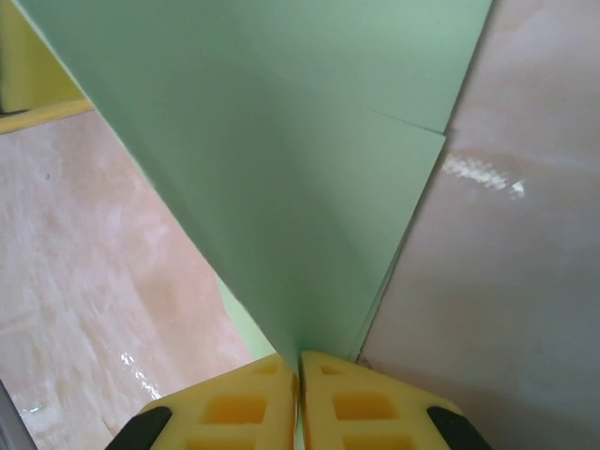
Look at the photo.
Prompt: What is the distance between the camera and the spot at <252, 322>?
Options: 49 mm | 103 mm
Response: 103 mm

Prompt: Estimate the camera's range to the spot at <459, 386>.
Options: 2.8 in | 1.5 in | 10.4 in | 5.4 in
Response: 2.8 in

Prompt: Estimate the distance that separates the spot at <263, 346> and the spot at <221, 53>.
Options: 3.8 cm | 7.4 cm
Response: 7.4 cm

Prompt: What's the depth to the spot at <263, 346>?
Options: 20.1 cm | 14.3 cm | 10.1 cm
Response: 10.1 cm

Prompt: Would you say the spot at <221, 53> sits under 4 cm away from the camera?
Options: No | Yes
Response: No

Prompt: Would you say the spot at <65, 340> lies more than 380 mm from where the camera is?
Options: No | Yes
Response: No

